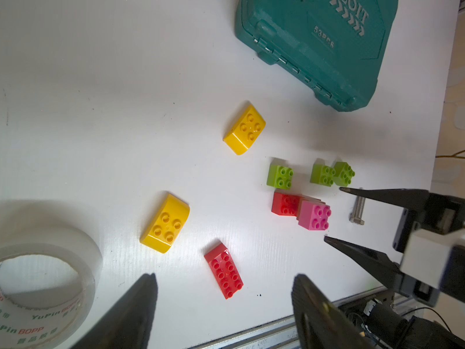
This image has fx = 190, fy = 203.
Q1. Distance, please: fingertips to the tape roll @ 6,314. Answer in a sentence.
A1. The distance from the fingertips to the tape roll @ 6,314 is 8.9 in.

